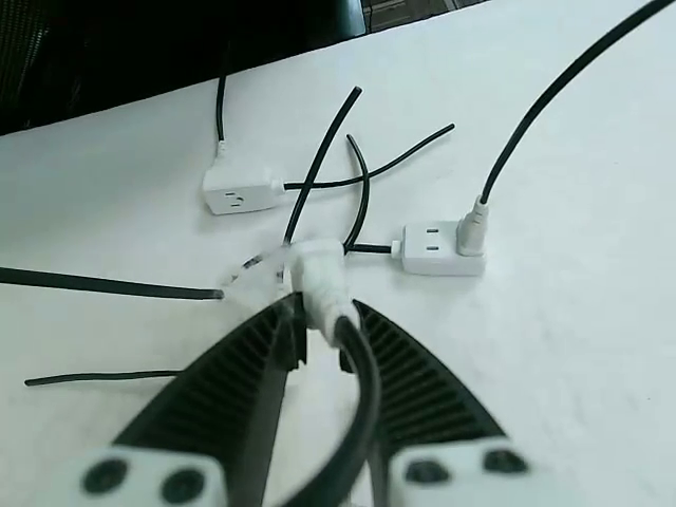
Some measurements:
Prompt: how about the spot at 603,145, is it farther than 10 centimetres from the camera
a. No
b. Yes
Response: b.

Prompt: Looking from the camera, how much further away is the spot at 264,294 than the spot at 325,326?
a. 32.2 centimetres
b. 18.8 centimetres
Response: b.

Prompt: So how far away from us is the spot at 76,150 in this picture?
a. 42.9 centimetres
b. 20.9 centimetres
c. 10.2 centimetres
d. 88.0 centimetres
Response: a.

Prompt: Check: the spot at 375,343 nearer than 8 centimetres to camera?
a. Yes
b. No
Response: b.

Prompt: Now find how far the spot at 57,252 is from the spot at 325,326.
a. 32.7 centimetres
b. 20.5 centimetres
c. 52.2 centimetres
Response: a.

